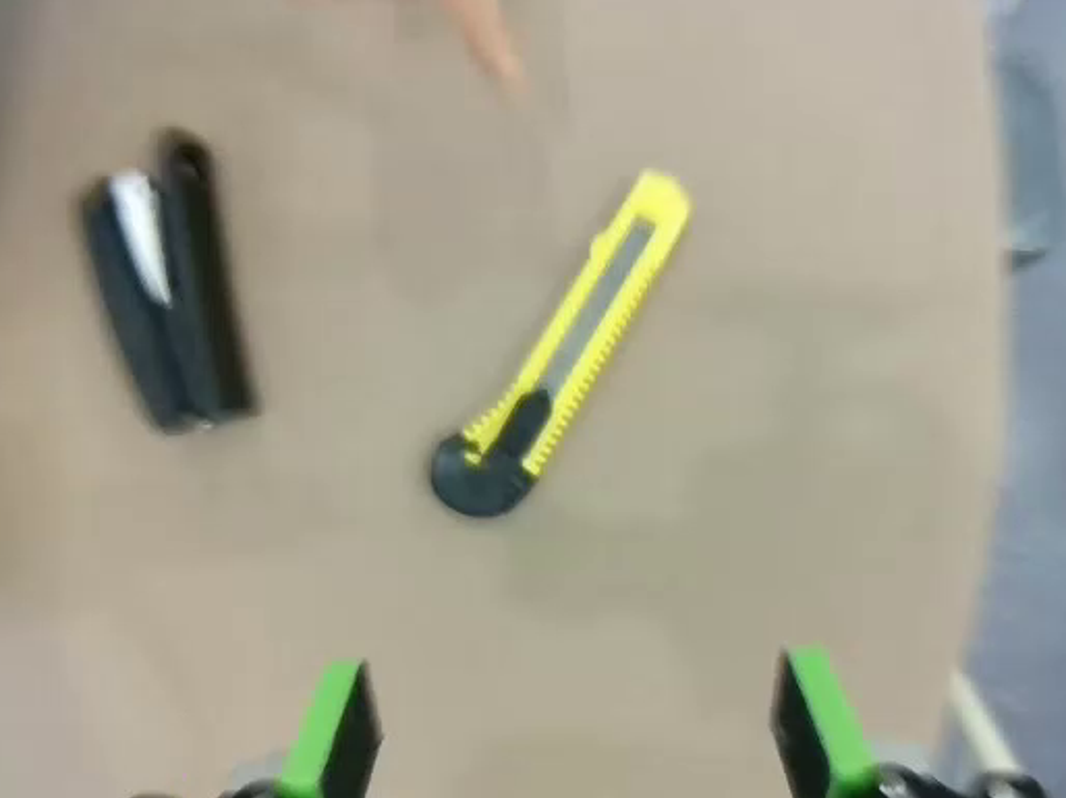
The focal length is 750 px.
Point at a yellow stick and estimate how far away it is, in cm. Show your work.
Location: (565, 349)
Edge pixels: (453, 509), (688, 195)
Apparent span = sqrt((688 - 453)**2 + (509 - 195)**2) = 392 px
Actual span ~ 14.7 cm
Distance from the camera = focal length * actual span / apparent span = 750 * 14.7 / 392 = 28.1 cm
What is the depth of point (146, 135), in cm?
27.3
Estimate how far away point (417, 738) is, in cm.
29.8
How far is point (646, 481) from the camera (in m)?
0.286
